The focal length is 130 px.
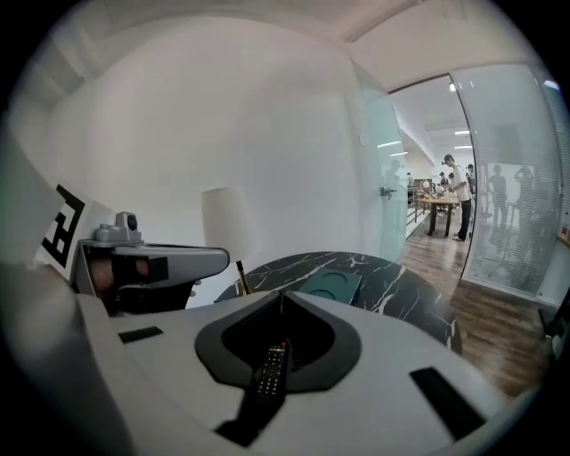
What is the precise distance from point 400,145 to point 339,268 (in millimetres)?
1712

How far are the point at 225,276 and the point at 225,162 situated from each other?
52.2 centimetres

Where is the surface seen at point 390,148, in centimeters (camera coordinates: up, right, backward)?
(79.4, 106.0, -104.3)

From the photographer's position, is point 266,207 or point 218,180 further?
point 266,207

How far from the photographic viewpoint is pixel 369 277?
0.459 m

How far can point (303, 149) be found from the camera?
0.712 m

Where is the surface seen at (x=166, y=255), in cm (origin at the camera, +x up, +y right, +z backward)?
(-2.3, -9.4, -8.6)

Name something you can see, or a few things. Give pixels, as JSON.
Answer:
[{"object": "remote control", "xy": [269, 366]}, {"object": "glass partition", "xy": [513, 188]}]

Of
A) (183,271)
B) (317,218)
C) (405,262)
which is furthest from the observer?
(405,262)

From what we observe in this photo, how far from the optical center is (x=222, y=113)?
19.44 inches

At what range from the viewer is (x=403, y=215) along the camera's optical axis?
1.294m

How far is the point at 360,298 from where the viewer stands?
1.219 ft

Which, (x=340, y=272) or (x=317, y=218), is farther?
(x=317, y=218)

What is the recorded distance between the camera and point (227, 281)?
0.575 m

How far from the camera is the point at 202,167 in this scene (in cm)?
50.6

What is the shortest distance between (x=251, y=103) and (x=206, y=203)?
0.638 meters

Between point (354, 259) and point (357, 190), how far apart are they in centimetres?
62.2

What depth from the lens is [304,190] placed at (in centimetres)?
74.8
